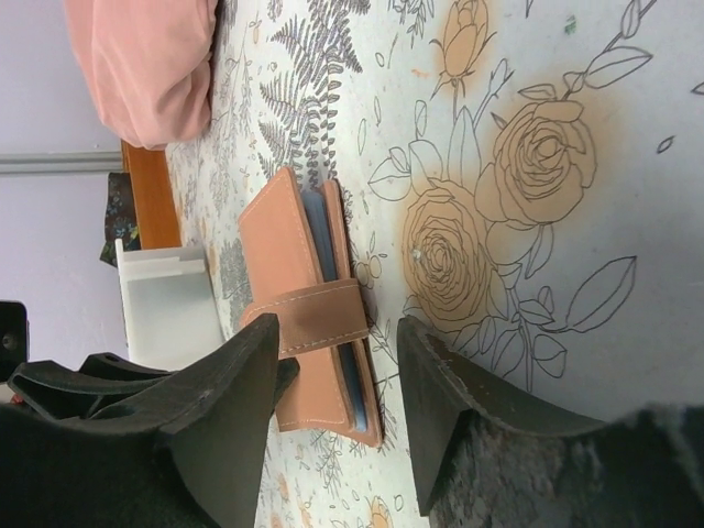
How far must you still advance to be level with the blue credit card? 0.061 m
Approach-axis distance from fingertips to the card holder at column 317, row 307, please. 0.017 m
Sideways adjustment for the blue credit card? Left by 0.010 m
